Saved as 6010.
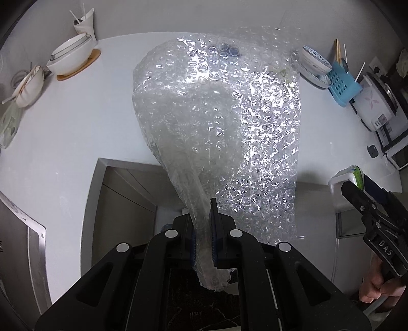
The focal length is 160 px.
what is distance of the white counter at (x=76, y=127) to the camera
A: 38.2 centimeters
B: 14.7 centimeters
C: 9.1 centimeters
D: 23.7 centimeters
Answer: D: 23.7 centimeters
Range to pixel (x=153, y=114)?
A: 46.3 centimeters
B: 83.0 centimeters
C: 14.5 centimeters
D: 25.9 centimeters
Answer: C: 14.5 centimeters
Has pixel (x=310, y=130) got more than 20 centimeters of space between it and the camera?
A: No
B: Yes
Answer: B: Yes
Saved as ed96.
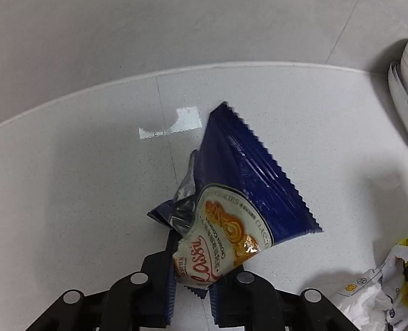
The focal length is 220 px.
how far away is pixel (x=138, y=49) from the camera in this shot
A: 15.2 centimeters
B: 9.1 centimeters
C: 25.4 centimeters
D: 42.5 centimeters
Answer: A: 15.2 centimeters
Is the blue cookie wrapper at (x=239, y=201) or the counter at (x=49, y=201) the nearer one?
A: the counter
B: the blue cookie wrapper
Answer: B: the blue cookie wrapper
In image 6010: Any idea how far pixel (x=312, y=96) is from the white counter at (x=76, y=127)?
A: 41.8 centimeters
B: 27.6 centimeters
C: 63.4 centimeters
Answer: C: 63.4 centimeters
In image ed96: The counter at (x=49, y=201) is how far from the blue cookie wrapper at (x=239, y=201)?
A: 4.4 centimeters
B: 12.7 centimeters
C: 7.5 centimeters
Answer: B: 12.7 centimeters
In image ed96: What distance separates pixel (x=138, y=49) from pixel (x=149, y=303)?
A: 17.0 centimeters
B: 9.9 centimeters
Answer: A: 17.0 centimeters
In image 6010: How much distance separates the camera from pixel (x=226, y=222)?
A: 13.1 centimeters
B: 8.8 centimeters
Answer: B: 8.8 centimeters
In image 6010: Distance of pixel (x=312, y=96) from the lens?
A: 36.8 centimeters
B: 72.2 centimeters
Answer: A: 36.8 centimeters
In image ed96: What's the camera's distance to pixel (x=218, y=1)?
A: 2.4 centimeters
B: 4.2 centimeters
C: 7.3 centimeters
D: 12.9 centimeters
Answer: D: 12.9 centimeters
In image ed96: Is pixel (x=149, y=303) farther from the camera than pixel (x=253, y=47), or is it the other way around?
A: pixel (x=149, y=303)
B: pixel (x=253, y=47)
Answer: B: pixel (x=253, y=47)
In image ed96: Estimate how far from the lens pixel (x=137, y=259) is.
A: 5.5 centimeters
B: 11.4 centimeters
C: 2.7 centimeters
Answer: B: 11.4 centimeters
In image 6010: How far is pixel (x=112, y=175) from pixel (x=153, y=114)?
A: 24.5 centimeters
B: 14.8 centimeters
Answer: A: 24.5 centimeters
